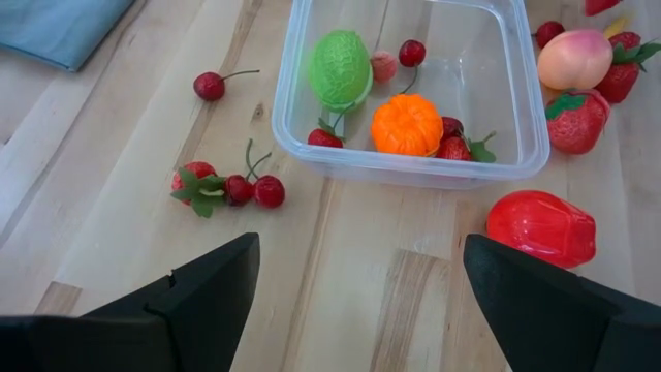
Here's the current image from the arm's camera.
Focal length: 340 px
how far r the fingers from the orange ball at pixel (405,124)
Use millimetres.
146 mm
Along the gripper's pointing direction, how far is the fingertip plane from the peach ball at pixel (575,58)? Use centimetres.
19.3 cm
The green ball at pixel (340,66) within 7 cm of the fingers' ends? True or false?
false
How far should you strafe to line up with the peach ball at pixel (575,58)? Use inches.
7.3 in to the right
